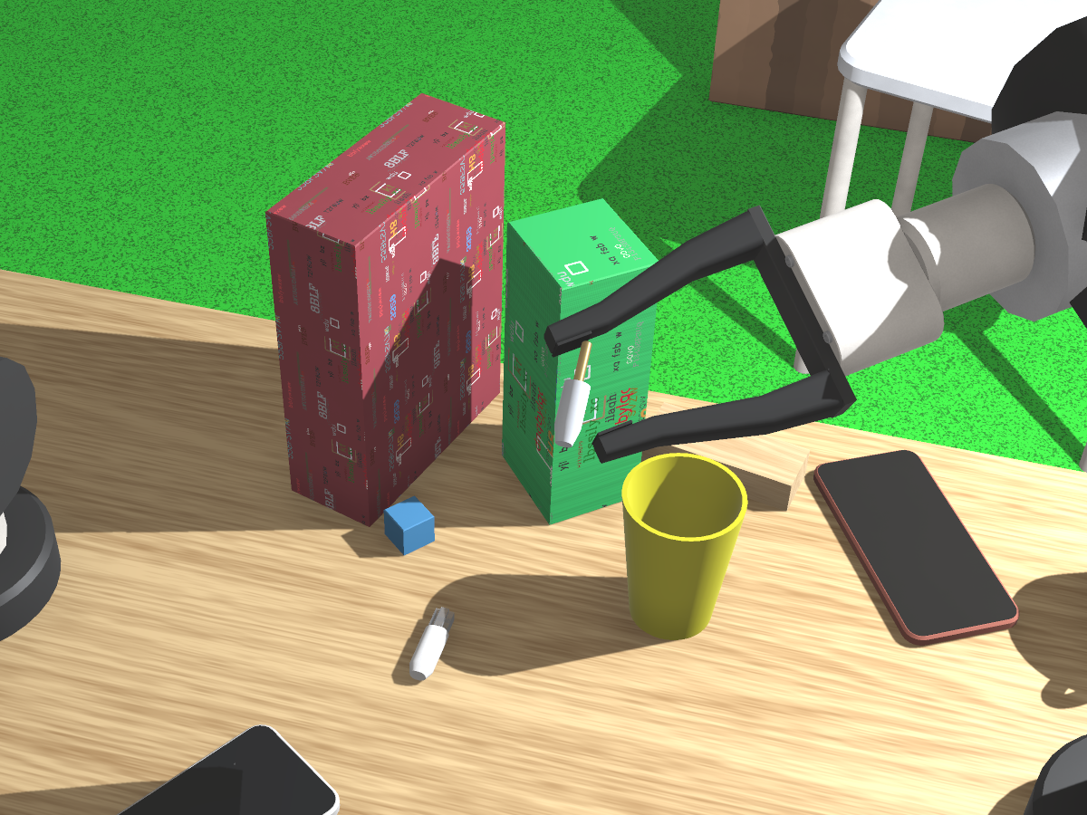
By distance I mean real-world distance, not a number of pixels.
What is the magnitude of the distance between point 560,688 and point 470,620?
74mm

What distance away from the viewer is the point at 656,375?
6.970ft

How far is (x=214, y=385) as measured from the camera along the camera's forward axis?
114.7 centimetres

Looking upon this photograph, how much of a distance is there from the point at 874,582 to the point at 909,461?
115 millimetres

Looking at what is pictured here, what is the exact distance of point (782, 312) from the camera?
2.135 ft

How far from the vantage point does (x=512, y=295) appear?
1.002 metres

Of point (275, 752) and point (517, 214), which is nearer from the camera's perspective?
point (275, 752)

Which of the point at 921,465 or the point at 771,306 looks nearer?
the point at 921,465

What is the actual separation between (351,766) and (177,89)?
1915mm

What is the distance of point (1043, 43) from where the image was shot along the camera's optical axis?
0.701 m

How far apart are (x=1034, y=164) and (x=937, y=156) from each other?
1978mm

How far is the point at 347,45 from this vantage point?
2744 millimetres

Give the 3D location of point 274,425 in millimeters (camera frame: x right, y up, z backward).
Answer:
(-185, -12, -1118)

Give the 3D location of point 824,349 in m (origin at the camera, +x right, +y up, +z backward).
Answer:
(0.109, 0.023, -0.633)

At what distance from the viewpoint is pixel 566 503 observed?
41.24 inches

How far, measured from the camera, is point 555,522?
105.4cm

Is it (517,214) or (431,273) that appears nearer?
(431,273)
